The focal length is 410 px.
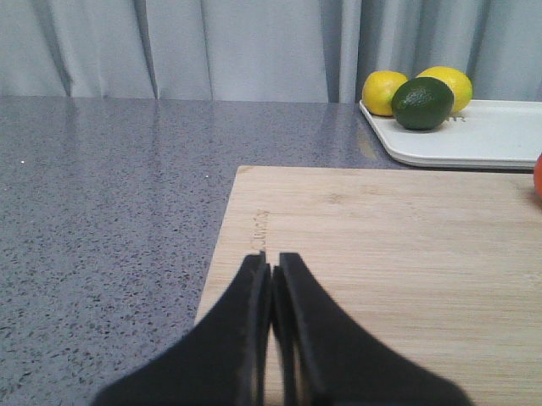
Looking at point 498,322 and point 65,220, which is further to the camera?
point 65,220

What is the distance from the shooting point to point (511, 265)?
0.241 meters

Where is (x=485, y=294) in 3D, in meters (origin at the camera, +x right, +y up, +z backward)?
(0.110, -0.047, -0.217)

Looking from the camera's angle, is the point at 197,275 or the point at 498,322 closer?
the point at 498,322

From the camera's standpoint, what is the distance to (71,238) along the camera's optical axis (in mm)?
288

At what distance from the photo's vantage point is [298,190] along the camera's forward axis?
0.325 meters

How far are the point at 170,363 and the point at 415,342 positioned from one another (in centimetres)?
14.8

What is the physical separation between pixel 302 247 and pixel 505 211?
15.7 cm

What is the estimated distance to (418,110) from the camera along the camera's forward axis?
1.600 feet

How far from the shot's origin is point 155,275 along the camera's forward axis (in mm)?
252

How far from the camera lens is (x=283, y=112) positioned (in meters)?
0.607

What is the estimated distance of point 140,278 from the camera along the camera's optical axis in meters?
0.250

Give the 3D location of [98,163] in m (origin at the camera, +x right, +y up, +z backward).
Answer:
(-0.171, 0.040, -0.414)

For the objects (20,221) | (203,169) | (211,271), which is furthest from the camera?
(203,169)

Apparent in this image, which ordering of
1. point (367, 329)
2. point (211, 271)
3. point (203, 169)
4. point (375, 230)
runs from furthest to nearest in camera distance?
point (203, 169), point (375, 230), point (211, 271), point (367, 329)

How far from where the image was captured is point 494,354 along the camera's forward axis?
0.597 feet

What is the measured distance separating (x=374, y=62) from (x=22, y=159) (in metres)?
0.521

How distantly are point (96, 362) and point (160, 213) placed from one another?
5.67 inches

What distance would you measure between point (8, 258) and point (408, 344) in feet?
0.790

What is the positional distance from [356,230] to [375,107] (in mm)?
341

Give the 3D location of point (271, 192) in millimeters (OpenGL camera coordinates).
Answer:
(1, 8, -320)

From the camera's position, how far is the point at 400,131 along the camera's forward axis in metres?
0.516

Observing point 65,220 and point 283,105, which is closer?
point 65,220
